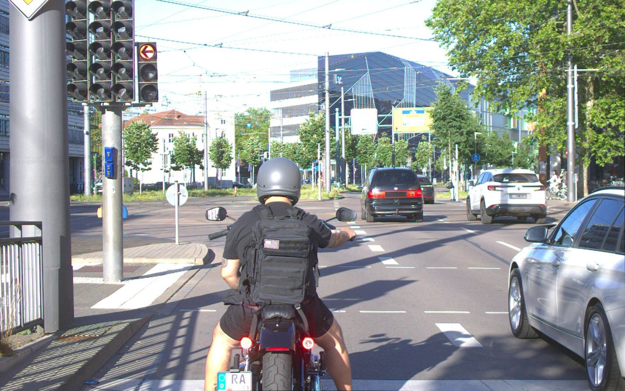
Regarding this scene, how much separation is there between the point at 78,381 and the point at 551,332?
4036 mm

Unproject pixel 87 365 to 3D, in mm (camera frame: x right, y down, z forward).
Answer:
(-1637, 1262, 8177)

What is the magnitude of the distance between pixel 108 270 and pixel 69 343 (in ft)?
25.4

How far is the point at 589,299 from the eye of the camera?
26.2 ft

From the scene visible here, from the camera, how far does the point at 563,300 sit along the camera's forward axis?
8.75 metres

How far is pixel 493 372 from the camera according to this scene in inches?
348

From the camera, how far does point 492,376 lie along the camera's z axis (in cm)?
845

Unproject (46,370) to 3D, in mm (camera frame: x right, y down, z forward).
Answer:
(-1877, 1265, 7938)

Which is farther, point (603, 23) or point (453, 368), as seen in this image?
point (603, 23)

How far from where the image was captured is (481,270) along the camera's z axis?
59.0ft

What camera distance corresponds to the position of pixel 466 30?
67764mm

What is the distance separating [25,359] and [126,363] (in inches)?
42.3

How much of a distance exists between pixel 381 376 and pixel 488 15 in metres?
57.7

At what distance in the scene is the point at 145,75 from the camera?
14758 mm

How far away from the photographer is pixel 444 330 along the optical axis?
35.9 feet

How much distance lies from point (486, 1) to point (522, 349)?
56148 millimetres

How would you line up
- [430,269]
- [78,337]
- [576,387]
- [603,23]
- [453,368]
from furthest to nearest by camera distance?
[603,23]
[430,269]
[78,337]
[453,368]
[576,387]

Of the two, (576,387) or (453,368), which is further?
(453,368)

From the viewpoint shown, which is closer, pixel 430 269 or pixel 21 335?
pixel 21 335

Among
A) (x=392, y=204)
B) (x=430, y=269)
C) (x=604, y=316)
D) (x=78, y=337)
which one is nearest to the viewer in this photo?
(x=604, y=316)

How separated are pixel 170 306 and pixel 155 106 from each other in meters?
3.33

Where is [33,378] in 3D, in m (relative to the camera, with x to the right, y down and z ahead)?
(-1.89, 1.26, 7.59)

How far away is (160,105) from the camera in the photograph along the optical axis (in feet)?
49.4
